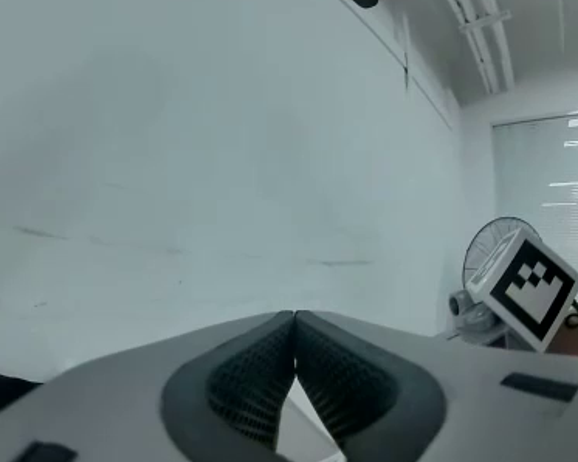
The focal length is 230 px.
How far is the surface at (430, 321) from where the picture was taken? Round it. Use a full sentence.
The distance between the lens and the surface at (430, 321) is 140 cm.
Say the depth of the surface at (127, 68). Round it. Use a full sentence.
The estimated depth of the surface at (127, 68) from the camera is 33 cm.
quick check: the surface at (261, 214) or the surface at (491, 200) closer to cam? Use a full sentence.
In the depth comparison of the surface at (261, 214) and the surface at (491, 200), the closer one is the surface at (261, 214).
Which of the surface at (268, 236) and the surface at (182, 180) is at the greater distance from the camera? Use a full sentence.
Between the surface at (268, 236) and the surface at (182, 180), the one lying at greater depth is the surface at (268, 236).
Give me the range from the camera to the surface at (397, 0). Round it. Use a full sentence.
From where the picture was taken, the surface at (397, 0) is about 98 cm away.
